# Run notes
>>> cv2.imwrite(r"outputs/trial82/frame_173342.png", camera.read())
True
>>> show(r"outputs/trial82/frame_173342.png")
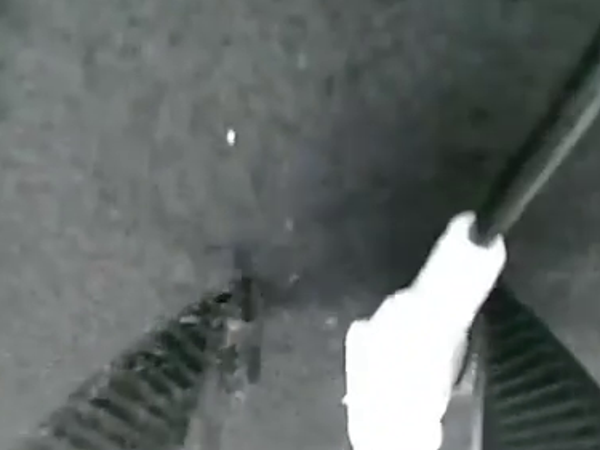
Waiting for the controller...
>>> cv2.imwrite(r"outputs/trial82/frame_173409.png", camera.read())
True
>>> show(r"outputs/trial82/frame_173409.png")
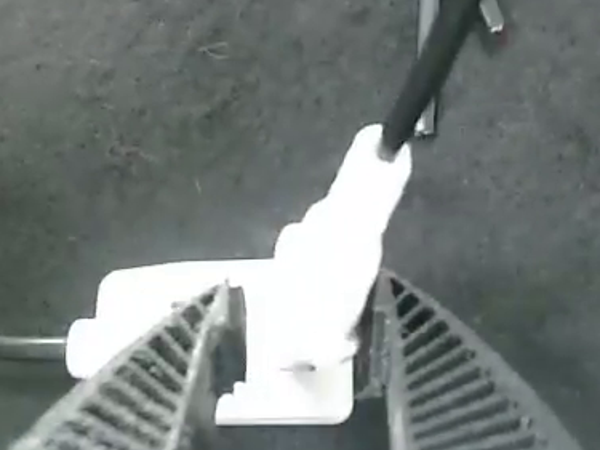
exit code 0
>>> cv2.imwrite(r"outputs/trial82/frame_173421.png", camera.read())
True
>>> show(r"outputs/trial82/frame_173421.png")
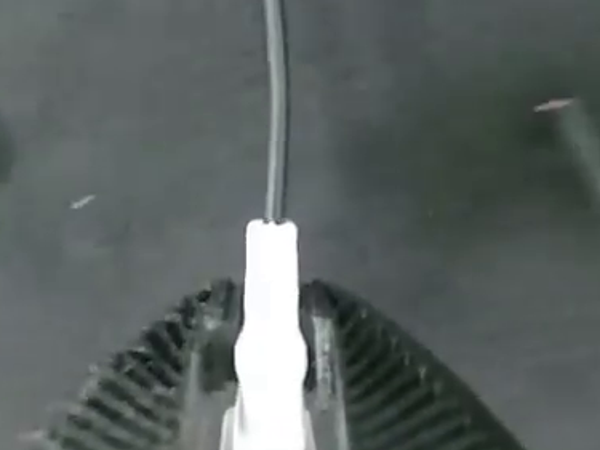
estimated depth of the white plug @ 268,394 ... 122 mm
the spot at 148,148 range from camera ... 147 mm
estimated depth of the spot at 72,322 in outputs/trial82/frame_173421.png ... 174 mm
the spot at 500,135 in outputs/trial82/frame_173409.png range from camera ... 158 mm
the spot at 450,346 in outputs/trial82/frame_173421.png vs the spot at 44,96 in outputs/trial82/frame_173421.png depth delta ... 32 mm
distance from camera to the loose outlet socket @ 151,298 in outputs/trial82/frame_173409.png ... 148 mm
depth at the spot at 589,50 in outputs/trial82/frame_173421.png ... 130 mm
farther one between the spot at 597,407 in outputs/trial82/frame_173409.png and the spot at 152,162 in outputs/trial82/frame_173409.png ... The spot at 152,162 in outputs/trial82/frame_173409.png
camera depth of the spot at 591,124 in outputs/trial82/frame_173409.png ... 155 mm
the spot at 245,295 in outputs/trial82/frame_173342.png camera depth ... 122 mm
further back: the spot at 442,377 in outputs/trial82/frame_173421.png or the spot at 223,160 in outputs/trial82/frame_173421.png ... The spot at 223,160 in outputs/trial82/frame_173421.png
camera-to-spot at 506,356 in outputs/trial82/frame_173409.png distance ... 146 mm
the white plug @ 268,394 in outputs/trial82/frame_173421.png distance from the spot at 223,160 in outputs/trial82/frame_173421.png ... 50 mm
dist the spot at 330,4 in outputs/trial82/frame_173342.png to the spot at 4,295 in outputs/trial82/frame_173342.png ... 86 mm
